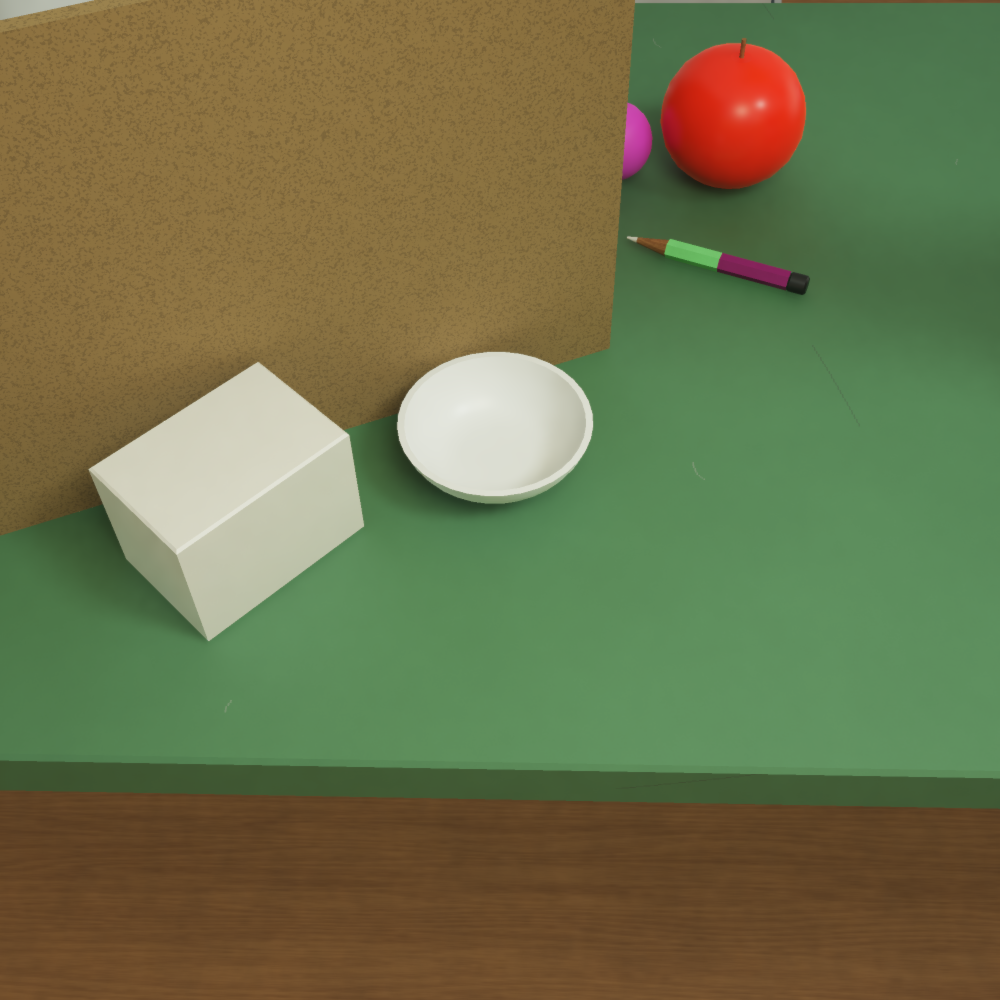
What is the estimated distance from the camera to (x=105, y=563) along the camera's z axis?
52.8 cm

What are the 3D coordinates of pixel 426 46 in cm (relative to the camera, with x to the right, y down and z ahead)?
(-2.6, -16.3, 44.5)

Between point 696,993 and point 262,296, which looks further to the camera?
point 696,993

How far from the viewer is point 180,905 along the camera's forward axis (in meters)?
1.31

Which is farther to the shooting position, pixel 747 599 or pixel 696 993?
pixel 696 993

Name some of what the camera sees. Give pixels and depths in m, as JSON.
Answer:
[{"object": "bowl", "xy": [495, 426], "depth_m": 0.569}]

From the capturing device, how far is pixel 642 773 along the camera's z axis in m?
0.47

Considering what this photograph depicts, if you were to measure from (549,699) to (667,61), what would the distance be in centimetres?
45.7

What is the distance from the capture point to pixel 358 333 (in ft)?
1.75

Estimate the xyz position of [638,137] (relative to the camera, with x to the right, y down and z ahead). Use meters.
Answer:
(0.074, -0.194, 0.660)

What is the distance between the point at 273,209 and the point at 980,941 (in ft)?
3.74

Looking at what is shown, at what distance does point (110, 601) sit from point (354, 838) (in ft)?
2.95

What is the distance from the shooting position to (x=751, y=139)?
0.64 meters

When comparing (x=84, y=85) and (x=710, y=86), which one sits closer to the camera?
(x=84, y=85)

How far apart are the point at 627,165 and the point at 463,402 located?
0.19 m

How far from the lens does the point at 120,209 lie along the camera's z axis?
1.458 ft

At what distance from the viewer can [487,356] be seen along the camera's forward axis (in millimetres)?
566

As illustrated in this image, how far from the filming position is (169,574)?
483 millimetres
